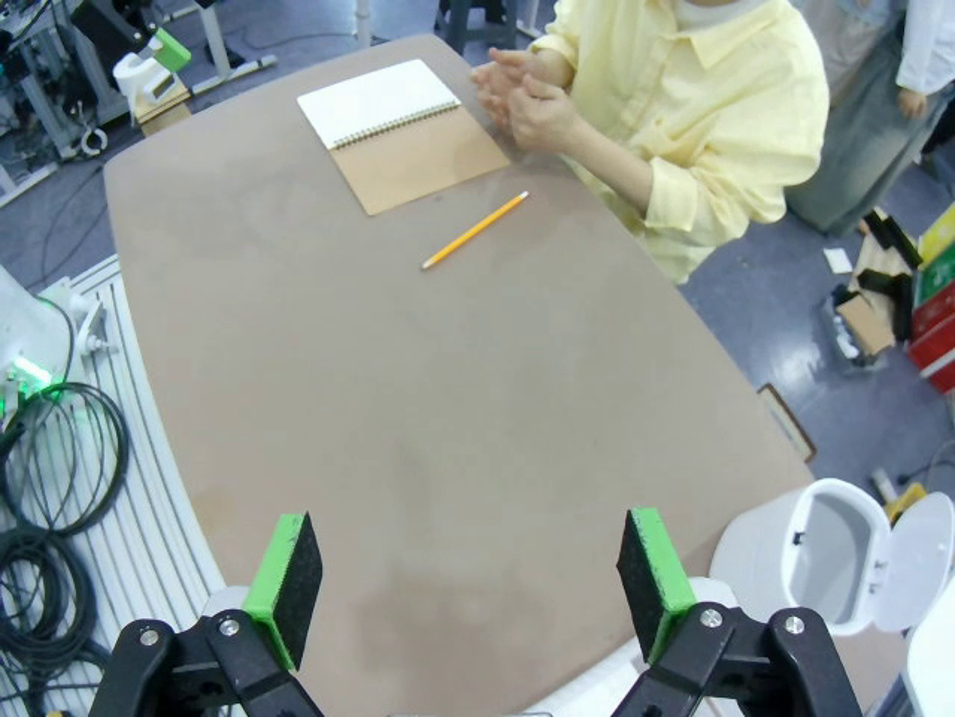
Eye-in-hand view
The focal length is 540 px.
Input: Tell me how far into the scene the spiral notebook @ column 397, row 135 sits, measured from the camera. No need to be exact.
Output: 28 in
